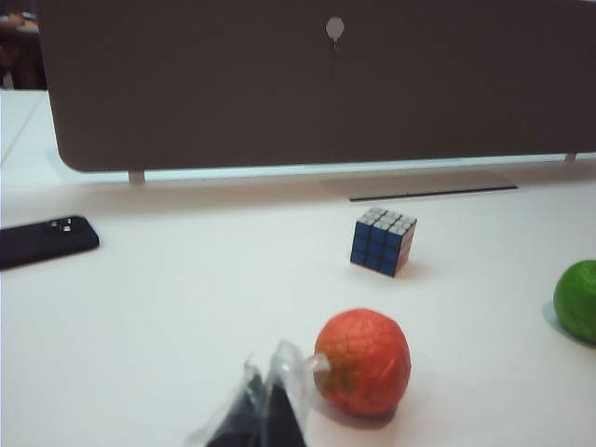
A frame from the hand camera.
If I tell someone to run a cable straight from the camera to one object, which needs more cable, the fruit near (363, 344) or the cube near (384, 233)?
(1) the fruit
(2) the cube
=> 2
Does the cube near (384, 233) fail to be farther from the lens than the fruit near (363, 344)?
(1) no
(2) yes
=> 1
